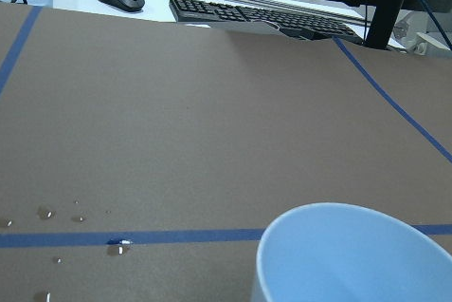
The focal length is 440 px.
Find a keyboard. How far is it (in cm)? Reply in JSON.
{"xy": [294, 24], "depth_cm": 99.8}
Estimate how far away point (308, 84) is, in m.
0.50
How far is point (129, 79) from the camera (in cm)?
41.6
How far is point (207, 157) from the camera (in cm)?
33.3
